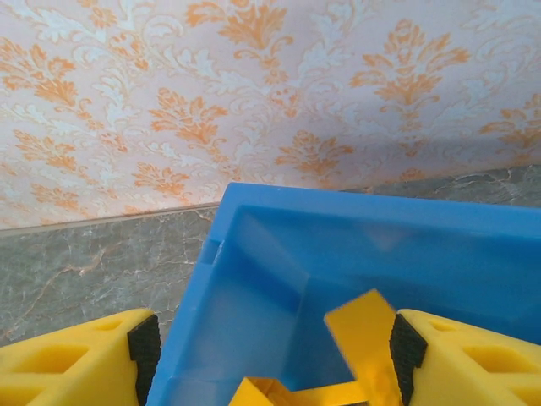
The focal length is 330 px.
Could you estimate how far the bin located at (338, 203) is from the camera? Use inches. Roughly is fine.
5 in.
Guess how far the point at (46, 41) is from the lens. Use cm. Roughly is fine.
18 cm.
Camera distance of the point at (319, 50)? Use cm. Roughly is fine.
17 cm.
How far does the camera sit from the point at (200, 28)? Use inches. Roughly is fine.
7 in.
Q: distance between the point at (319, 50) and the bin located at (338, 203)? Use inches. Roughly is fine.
3 in.
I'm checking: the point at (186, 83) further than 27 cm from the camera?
No.
